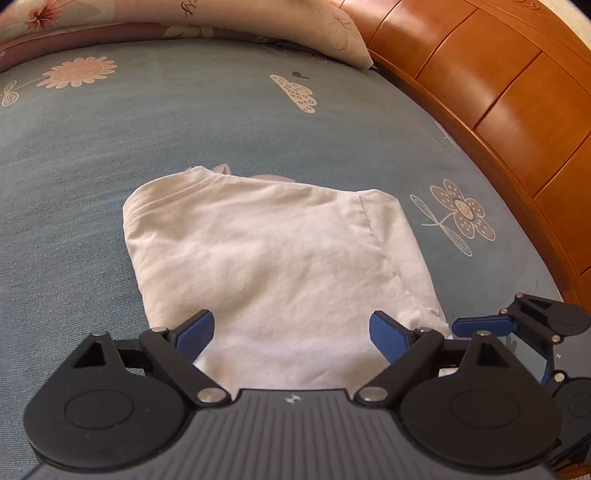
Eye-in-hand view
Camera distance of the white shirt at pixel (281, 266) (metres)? Maybe 0.195 m.
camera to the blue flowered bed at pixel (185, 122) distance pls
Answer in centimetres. Approximately 28.2 cm.
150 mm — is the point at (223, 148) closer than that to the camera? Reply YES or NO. NO
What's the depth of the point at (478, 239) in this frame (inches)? The depth is 15.3 in.
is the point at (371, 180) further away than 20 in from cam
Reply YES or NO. NO
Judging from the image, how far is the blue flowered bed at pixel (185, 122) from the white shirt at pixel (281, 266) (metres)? About 0.218 m apart.
